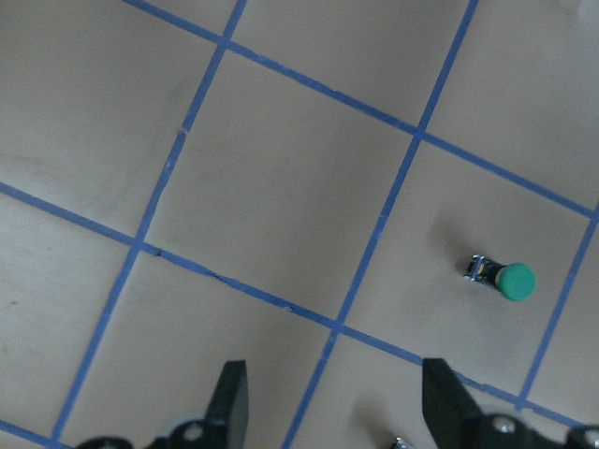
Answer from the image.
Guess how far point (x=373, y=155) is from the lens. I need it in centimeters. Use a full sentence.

Looking through the camera, point (x=373, y=155) is about 48.9 cm away.

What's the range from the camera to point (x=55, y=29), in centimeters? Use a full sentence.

From the lens, point (x=55, y=29) is about 45.7 cm away.

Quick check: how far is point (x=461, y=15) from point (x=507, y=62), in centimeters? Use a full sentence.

The segment joining point (x=461, y=15) and point (x=507, y=62) has a length of 7.5 cm.

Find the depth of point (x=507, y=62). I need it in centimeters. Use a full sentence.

Point (x=507, y=62) appears at a camera distance of 49.7 cm.

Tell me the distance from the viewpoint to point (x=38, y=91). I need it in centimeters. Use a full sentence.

Point (x=38, y=91) sits 45.8 cm from the camera.

